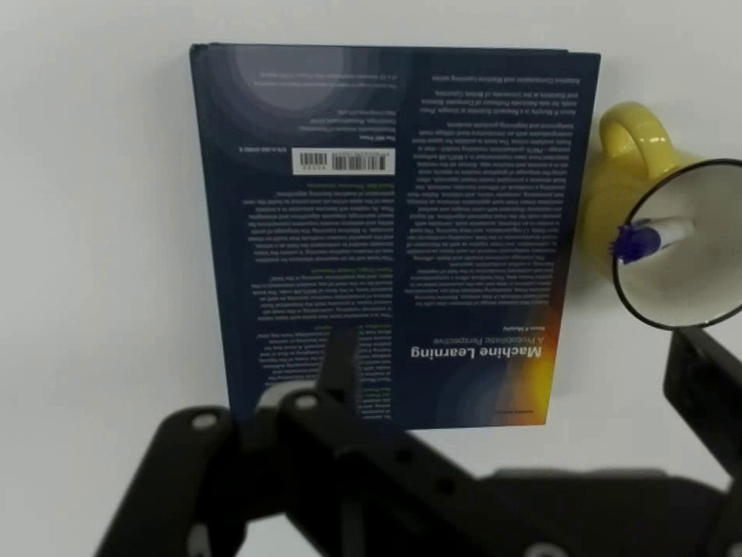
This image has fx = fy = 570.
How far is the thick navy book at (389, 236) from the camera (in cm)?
32.4
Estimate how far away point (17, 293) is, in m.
0.36
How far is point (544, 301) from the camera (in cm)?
35.0
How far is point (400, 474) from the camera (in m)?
0.09
